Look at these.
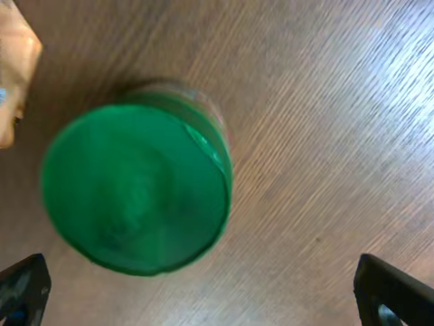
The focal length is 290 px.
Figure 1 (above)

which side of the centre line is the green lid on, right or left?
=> left
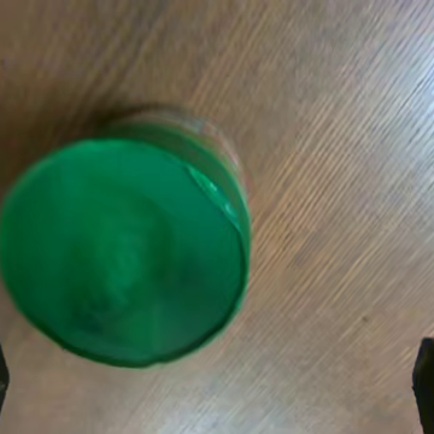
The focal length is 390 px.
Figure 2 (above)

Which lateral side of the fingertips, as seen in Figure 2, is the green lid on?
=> left
